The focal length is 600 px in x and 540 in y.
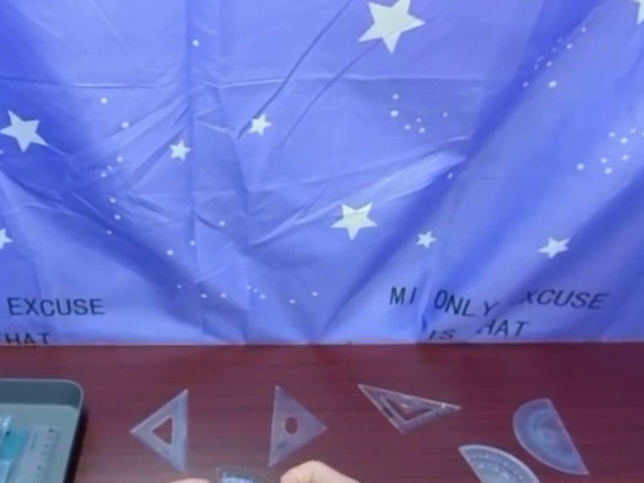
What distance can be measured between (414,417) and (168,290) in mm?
322

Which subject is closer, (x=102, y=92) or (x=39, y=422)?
(x=102, y=92)

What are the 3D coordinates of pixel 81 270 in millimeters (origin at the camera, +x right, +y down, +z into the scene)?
(-272, 34, 652)

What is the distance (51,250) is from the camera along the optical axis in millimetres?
634

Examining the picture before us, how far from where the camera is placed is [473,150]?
64.1 cm

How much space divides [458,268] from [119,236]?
1.264 ft

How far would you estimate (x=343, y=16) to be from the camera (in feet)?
1.79

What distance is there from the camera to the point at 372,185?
0.64m

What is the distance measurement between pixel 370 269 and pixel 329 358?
13.9cm

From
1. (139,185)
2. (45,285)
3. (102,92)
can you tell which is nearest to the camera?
(102,92)

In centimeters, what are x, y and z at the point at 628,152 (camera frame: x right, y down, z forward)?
(27.6, -8.6, 61.7)

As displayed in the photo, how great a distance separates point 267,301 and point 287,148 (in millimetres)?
204

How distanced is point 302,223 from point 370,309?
0.556 feet

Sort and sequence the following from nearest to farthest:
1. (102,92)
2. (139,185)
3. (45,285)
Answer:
(102,92)
(139,185)
(45,285)

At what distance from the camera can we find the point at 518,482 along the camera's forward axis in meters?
0.61

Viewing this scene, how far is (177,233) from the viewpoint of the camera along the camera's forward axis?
2.051 feet

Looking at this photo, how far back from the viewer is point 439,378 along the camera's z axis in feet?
2.43

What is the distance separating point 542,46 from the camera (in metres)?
0.58

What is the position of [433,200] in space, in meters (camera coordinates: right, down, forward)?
(0.118, -0.047, 0.687)

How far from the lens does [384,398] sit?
68.7 centimetres

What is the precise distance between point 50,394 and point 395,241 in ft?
1.42
